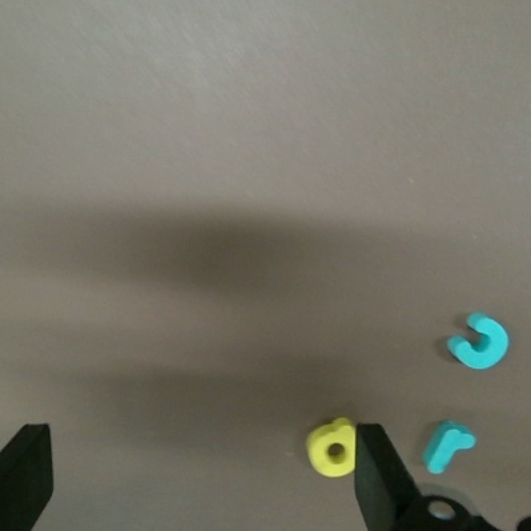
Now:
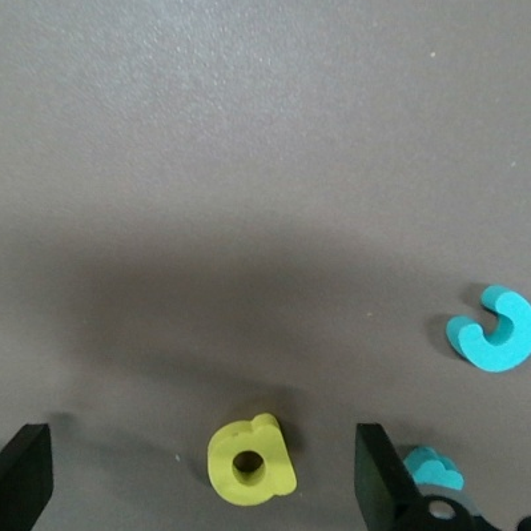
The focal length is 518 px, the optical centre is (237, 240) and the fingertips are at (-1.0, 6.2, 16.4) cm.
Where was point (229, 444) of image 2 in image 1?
[321, 440]
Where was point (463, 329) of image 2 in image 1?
[458, 345]
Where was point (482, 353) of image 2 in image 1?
[471, 358]
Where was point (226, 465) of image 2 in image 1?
[321, 453]
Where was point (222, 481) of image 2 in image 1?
[320, 463]
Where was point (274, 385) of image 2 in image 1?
[345, 398]
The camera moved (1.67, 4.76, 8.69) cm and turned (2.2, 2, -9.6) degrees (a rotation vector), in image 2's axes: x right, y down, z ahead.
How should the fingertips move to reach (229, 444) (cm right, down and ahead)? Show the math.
Match in image 1: (321, 440)
Lens distortion: small
With the camera's turn undone = (321, 440) rotated by (-2.2, -2, 9.6) degrees = (267, 472)
Shift in x = 267 − 229 = 38 px
Pixels from centre = 267 − 237 = 30 px
Depth = (focal length × move right − pixels from centre × move ahead) ÷ shift = (518 × 1.67 − 30 × 8.69) ÷ 38 = (865.06 − 260.7) ÷ 38 = 604.36 ÷ 38 = 15.9 cm
Right of the camera = (x − centre x) × depth ÷ focal length = (229 − 237) × 15.9 ÷ 518 = -0.2 cm
Down from the camera = (y − centre y) × depth ÷ focal length = (444 − 240) × 15.9 ÷ 518 = 6.3 cm
Offset = (right, down, depth) − fingertips = (-0.2, 6.3, 15.9) − (-1.0, 6.2, 16.4) = (0.8, 0.1, -0.5) cm
Is that point where the fingertips would close? yes
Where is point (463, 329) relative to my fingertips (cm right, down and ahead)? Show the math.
Match in image 1: (458, 345)
Lens distortion: small
With the camera's turn undone = (458, 345) rotated by (-2.2, -2, 9.6) degrees = (417, 398)
Shift in y = 398 − 329 = 69 px
Pixels from centre = 398 − 240 = 158 px
Depth = (focal length × move down − pixels from centre × move ahead) ÷ shift = (518 × 4.76 − 158 × 8.69) ÷ 69 = (2465.68 − 1373.02) ÷ 69 = 1092.66 ÷ 69 = 15.8 cm
Right of the camera = (x − centre x) × depth ÷ focal length = (463 − 237) × 15.8 ÷ 518 = 6.9 cm
Down from the camera = (y − centre y) × depth ÷ focal length = (329 − 240) × 15.8 ÷ 518 = 2.7 cm
Offset = (right, down, depth) − fingertips = (6.9, 2.7, 15.8) − (-1.0, 6.2, 16.4) = (7.9, -3.5, -0.6) cm
Is that point where the fingertips would close? no
